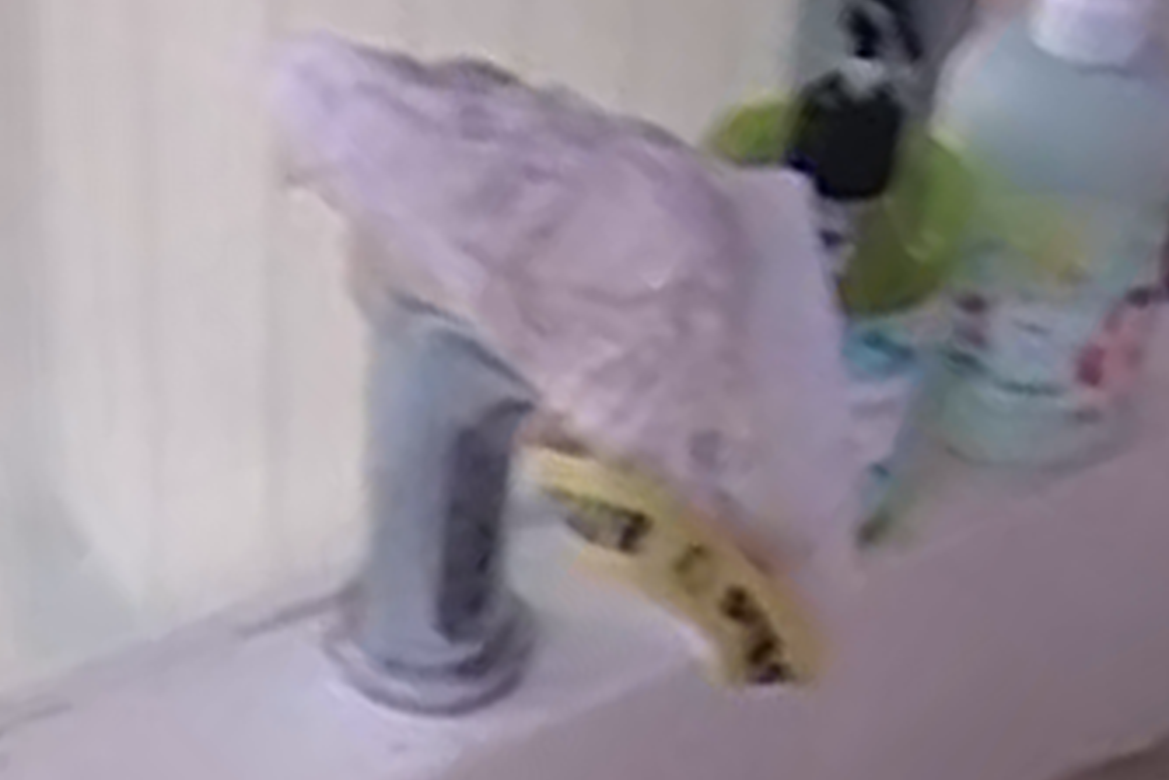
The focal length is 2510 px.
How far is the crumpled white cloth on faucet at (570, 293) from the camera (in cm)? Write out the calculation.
Endpoints: (274, 66), (851, 428)
Real size ≈ 15.1 cm
Apparent size = √((851 − 274)² + (428 − 66)²) = 681 px
Distance from the camera = focal length × real size / apparent size = 2510 × 15.1 / 681 = 55.7 cm
